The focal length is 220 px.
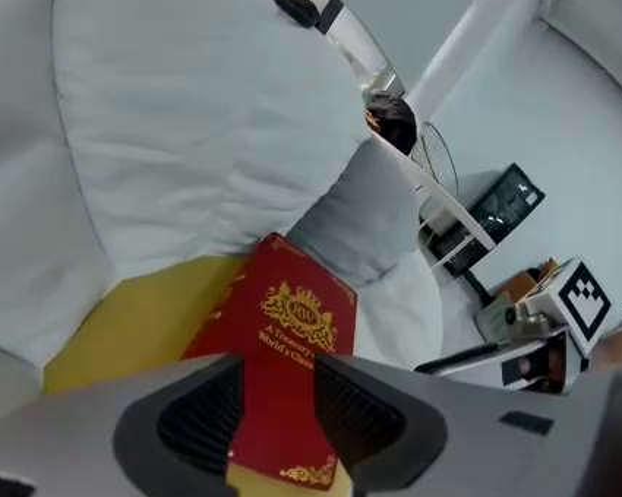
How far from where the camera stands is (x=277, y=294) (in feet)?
0.845

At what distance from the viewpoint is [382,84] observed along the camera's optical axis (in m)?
1.219

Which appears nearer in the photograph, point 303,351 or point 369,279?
point 303,351

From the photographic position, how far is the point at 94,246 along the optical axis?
16.1 centimetres

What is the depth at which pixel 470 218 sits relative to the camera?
50.1 centimetres

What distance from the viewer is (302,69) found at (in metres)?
0.241

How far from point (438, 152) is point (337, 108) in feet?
5.473

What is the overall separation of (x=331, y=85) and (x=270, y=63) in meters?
0.106

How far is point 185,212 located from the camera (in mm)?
234

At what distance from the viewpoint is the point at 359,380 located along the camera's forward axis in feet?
0.225

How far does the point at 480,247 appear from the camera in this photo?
5.703ft

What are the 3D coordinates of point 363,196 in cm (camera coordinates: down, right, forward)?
(-9.0, 9.2, 37.8)

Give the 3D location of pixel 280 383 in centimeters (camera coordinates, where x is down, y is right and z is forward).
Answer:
(13.0, -2.7, 19.0)

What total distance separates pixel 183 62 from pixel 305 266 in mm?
289

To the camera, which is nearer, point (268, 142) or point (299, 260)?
point (268, 142)

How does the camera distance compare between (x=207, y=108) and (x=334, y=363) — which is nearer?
(x=334, y=363)

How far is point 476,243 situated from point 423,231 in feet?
1.834

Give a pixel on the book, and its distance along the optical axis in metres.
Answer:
[286, 348], 0.219 metres
